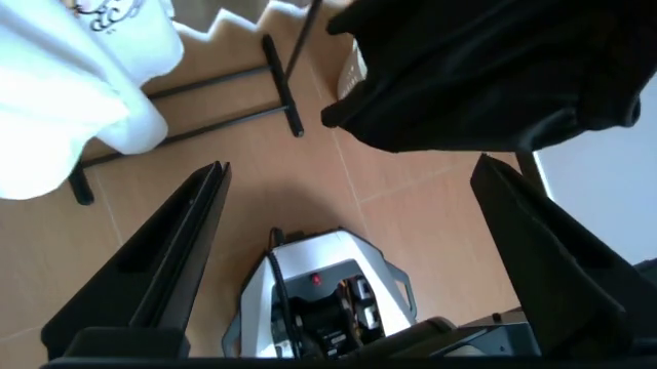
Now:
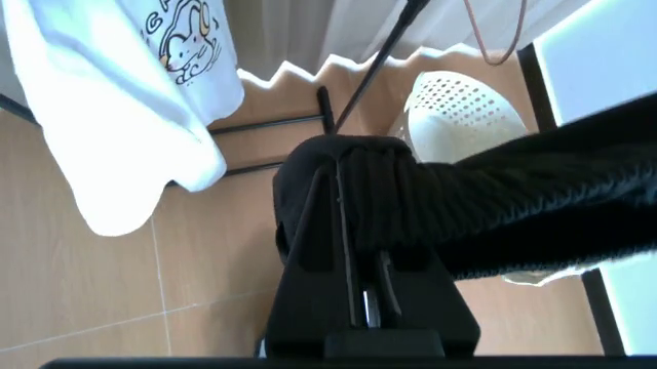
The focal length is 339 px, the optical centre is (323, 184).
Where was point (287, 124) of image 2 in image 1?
[235, 79]
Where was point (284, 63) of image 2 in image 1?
[221, 11]
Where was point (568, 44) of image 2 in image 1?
out of view
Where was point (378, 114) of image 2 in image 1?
[327, 59]
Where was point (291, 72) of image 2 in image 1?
[229, 21]
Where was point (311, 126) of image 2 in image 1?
[260, 79]
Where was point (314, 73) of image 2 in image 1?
[255, 21]
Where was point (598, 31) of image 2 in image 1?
out of view
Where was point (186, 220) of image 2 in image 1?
[142, 192]
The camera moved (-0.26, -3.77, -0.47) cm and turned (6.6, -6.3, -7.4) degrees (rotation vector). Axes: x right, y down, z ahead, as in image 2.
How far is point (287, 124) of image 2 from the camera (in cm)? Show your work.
Match in image 1: (235, 79)
Lens distortion: small
Corrected for the turn = (235, 79) rotated by (-6.6, 6.3, 7.4) degrees = (287, 115)
Shift in y = 115 - 124 = -9 px, too small to triangulate
Estimated depth: about 130.7 cm
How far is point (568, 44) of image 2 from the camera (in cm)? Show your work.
Match in image 1: out of view, so can't triangulate
Estimated depth: about 133.0 cm
